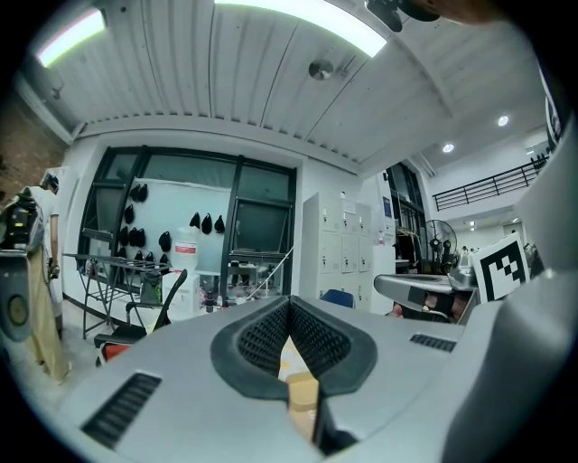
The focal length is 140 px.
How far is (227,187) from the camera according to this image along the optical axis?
2167mm

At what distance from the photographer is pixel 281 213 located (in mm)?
2451

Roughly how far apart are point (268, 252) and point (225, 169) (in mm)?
1676

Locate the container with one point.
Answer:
(302, 396)

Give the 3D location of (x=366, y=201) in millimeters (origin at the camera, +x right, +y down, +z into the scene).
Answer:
(1599, -598, 2652)

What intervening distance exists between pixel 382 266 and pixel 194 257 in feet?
8.39

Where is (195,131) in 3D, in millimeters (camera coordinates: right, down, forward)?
(-1528, -1576, 1658)

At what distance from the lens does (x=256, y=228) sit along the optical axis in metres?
2.29

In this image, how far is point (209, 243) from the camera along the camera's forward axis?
191.8 cm

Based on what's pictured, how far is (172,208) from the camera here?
178.1cm

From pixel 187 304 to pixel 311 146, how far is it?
2915 millimetres

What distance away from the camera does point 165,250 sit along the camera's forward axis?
5.451 feet

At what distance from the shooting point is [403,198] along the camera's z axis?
11.404 feet

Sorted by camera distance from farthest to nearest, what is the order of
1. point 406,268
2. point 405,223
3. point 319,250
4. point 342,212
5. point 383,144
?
point 405,223 → point 406,268 → point 383,144 → point 342,212 → point 319,250

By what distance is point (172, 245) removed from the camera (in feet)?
5.61

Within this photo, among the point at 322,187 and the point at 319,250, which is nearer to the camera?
the point at 319,250

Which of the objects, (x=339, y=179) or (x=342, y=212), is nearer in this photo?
(x=342, y=212)

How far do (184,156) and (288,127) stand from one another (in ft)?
6.33
